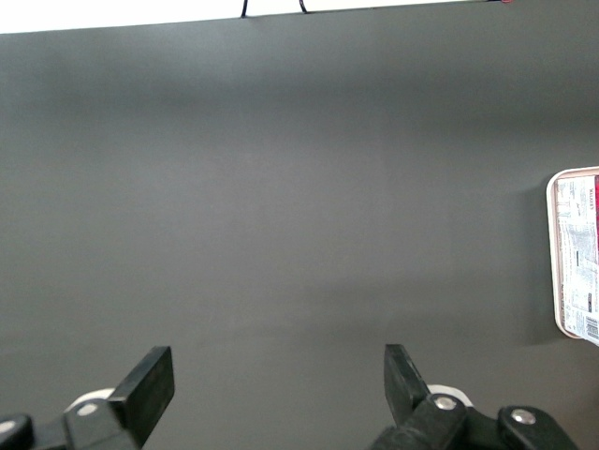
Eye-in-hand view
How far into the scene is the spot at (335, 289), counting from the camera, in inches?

22.9

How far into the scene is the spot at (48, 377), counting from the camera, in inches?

23.5

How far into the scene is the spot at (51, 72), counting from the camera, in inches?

22.3

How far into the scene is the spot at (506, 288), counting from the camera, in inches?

22.7

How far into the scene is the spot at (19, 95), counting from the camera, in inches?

22.3

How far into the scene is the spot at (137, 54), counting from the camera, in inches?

22.2

